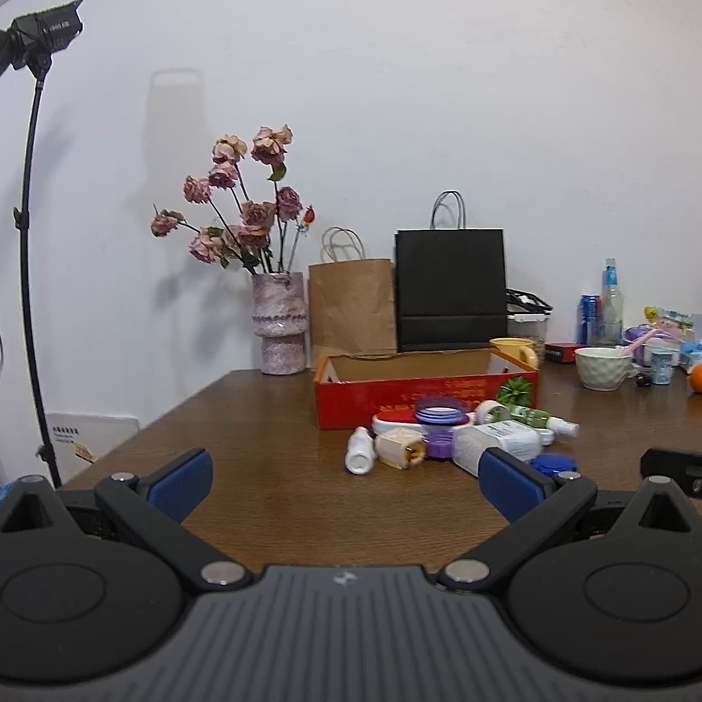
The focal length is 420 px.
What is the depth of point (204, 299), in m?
1.095
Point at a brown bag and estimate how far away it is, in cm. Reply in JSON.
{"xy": [350, 294], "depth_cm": 100.2}
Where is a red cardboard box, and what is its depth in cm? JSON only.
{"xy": [353, 388], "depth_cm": 58.4}
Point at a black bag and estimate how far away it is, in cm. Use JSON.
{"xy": [449, 274], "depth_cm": 92.8}
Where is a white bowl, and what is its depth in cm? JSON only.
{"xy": [601, 367], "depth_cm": 66.6}
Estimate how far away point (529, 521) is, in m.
0.074
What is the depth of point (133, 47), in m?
0.985
